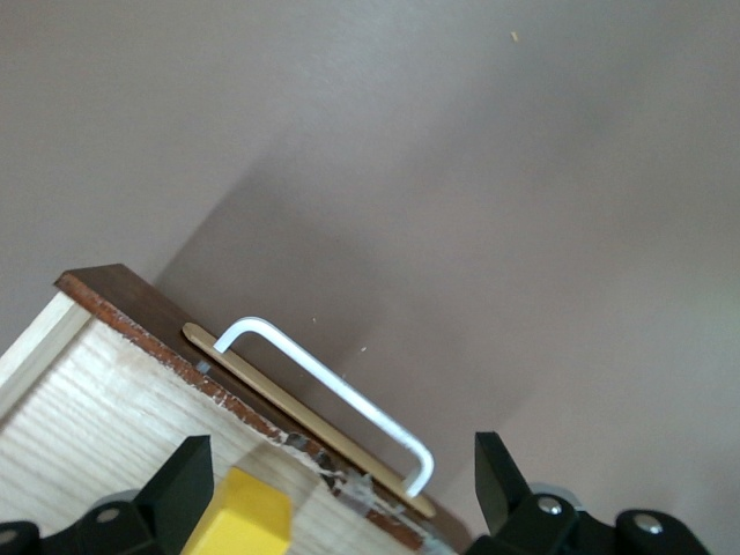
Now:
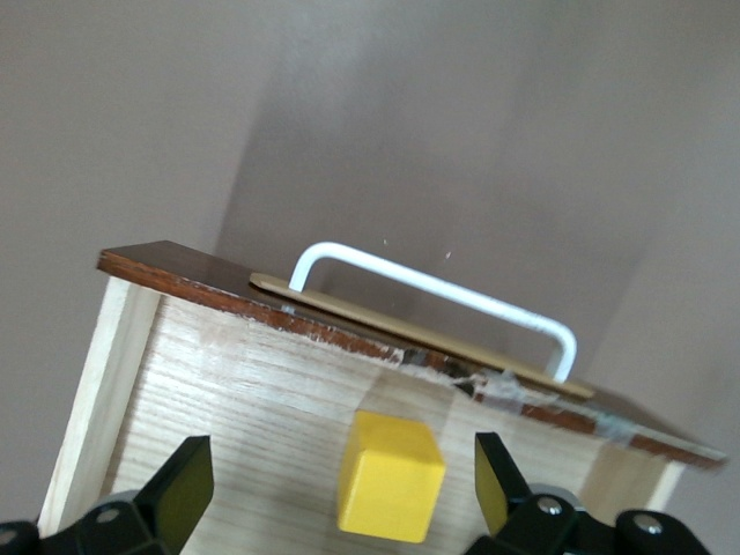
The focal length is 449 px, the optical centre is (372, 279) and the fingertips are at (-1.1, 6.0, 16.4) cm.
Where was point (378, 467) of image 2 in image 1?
[232, 527]
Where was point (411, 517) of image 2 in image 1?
out of view
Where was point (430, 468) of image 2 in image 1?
[277, 541]
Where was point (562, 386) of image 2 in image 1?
[410, 501]
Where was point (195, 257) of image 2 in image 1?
[142, 291]
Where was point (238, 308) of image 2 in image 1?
[163, 356]
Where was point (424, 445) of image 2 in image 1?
[280, 517]
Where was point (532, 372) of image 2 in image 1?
[389, 482]
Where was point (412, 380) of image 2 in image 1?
[289, 456]
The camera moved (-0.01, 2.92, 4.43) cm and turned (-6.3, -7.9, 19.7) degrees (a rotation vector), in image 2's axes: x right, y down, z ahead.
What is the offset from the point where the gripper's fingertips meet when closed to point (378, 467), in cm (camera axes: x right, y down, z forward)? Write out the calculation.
Match in image 1: (232, 527)
Lens distortion: small, but the shift is too small to rely on once the turn is undone
Estimated depth ≈ 23.6 cm
Right of the camera = (x − centre x) × depth / focal length = (378 − 372) × 23.6 / 449 = 0.3 cm
Down from the camera = (y − centre y) × depth / focal length = (467 − 279) × 23.6 / 449 = 9.9 cm
From the fingertips = (right, down, depth) − fingertips = (0.3, 9.9, 23.6) − (-1.1, 6.0, 16.4) = (1.4, 3.9, 7.2) cm
Would the fingertips close on that exact spot? no
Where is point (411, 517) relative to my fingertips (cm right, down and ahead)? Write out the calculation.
Match in image 1: out of view, so can't triangulate
Estimated depth ≈ 24.3 cm
Right of the camera = (x − centre x) × depth / focal length = (411 − 372) × 24.3 / 449 = 2.1 cm
Down from the camera = (y − centre y) × depth / focal length = (517 − 279) × 24.3 / 449 = 12.9 cm
From the fingertips = (right, down, depth) − fingertips = (2.1, 12.9, 24.3) − (-1.1, 6.0, 16.4) = (3.2, 6.9, 7.9) cm
Would the fingertips close on that exact spot? no
